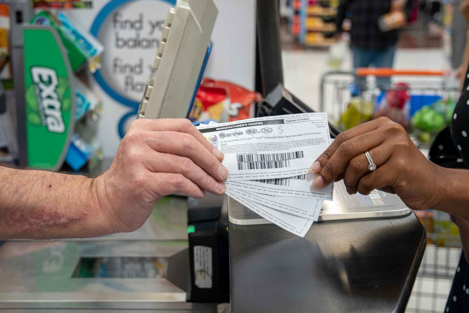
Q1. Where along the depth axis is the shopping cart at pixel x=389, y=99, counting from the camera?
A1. About 3.23 m

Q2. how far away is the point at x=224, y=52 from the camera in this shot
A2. About 2.75 m

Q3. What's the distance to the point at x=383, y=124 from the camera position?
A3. About 1.60 m

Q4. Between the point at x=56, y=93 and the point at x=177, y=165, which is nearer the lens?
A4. The point at x=177, y=165

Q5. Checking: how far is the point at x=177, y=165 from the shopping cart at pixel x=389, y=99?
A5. About 1.88 m

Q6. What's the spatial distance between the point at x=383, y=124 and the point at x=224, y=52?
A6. About 1.27 m

